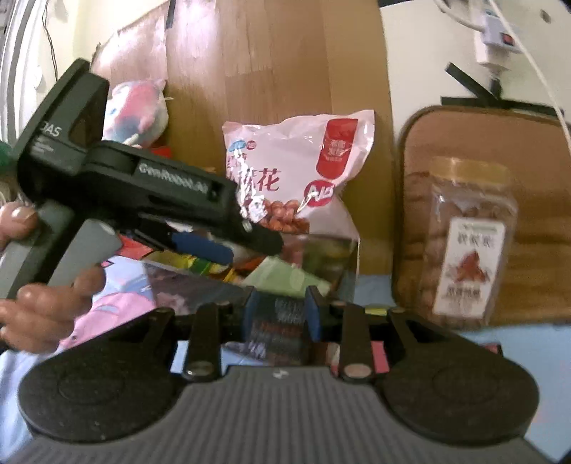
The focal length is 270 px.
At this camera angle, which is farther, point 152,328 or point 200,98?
point 200,98

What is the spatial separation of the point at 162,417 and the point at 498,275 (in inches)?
10.87

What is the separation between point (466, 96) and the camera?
272 millimetres

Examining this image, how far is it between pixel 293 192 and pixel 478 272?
0.237 meters

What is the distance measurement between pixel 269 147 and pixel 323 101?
0.358 feet

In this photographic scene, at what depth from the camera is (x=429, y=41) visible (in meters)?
0.265

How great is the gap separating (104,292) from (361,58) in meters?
0.518

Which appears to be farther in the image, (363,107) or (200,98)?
(200,98)

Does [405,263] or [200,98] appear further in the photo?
[200,98]

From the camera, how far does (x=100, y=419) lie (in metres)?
0.033

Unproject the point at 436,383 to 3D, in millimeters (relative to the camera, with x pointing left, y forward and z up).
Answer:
(-36, 45, -35)

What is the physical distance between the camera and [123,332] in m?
0.068

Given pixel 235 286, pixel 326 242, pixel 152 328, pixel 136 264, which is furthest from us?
pixel 136 264

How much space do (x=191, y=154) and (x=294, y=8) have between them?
32.7 centimetres

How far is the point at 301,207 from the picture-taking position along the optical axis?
0.328 metres

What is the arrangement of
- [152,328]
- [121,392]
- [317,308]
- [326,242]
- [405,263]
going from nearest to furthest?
[121,392], [152,328], [317,308], [326,242], [405,263]

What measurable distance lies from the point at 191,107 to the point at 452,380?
529 millimetres

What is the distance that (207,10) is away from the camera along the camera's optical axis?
0.361 metres

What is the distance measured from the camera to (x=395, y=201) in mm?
367

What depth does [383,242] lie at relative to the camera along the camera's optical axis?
388 mm

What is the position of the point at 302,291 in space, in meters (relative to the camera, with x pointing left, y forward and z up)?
(-0.016, 0.190, -0.045)

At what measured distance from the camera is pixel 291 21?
0.324 metres

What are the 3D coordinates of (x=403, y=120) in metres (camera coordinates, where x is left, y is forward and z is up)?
(-0.175, 0.328, 0.155)
